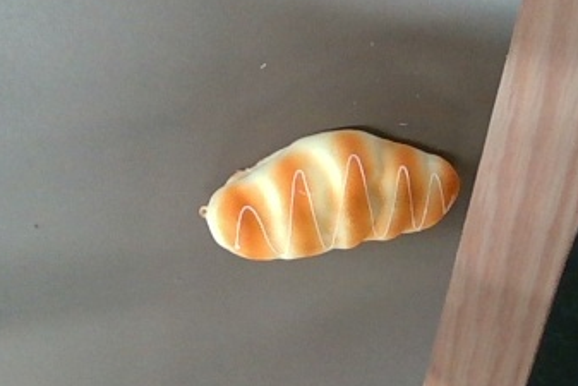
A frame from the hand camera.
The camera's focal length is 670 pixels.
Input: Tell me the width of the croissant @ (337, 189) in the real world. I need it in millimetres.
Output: 59 mm
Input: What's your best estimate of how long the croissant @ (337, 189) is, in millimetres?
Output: 132 mm
